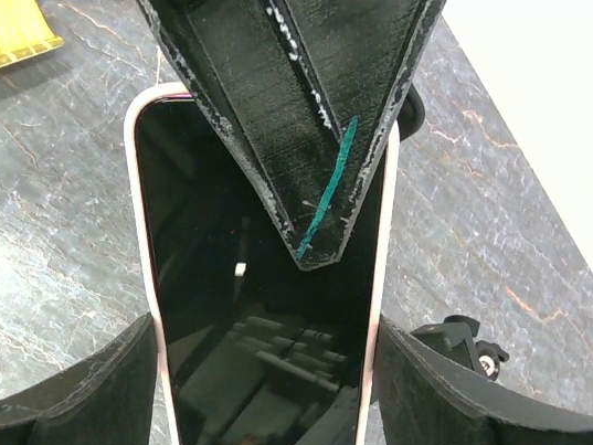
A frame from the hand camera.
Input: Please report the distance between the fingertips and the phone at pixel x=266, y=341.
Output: 0.8 cm
